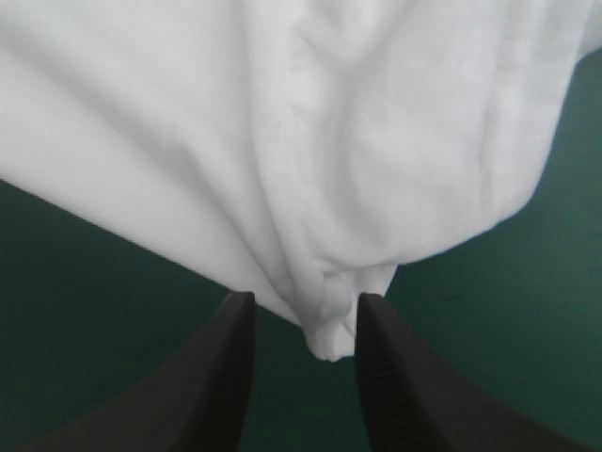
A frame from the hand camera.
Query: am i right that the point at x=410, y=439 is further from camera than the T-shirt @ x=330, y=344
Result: no
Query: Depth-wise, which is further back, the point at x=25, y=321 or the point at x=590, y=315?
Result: the point at x=25, y=321
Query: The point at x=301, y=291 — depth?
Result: 17.3 centimetres
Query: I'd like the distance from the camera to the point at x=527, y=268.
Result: 15.9 centimetres
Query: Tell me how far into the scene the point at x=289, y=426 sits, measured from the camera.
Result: 19.9 centimetres
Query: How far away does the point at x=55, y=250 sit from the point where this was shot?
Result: 19.9 centimetres
